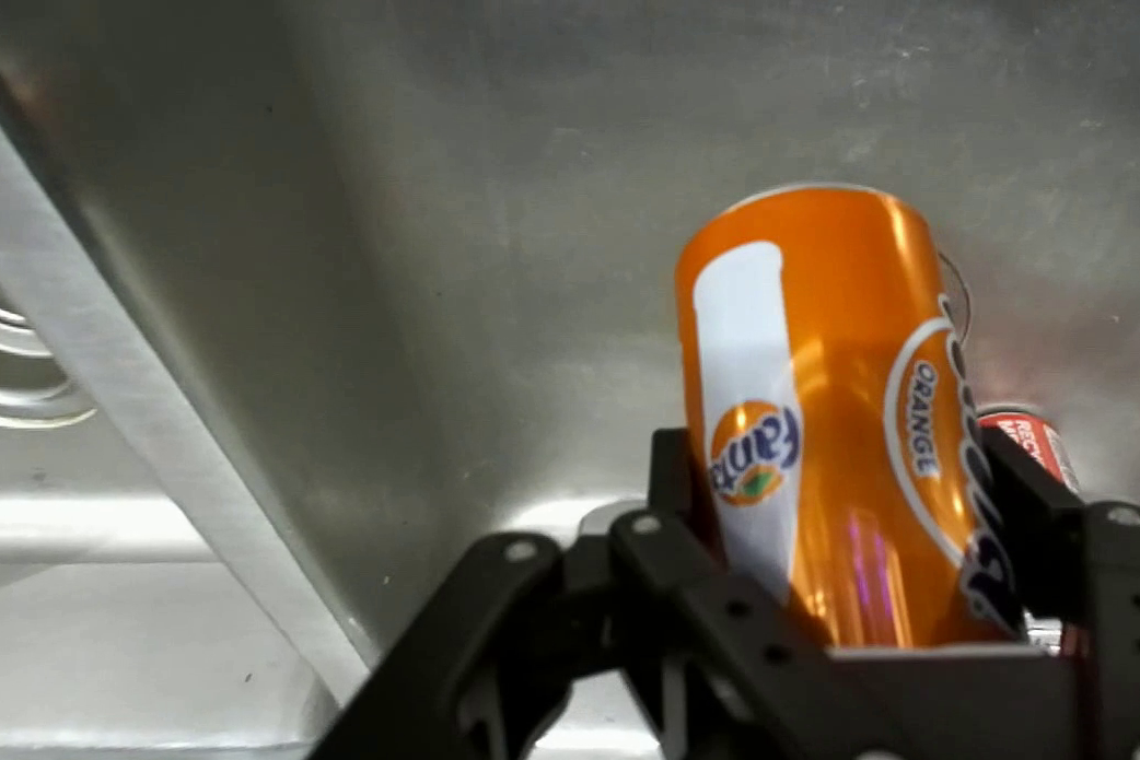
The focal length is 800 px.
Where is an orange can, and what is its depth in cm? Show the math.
Pixel: (827, 327)
Edge pixels: (695, 460), (971, 397)
Span in pixels = √((971 - 695)² + (460 - 397)²) = 283 px
Physical span ≈ 5.2 cm
Depth = focal length × physical span / span in pixels = 800 × 5.2 / 283 = 14.7 cm
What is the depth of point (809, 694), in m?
0.079
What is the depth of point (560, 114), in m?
0.264
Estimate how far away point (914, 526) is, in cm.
12.8
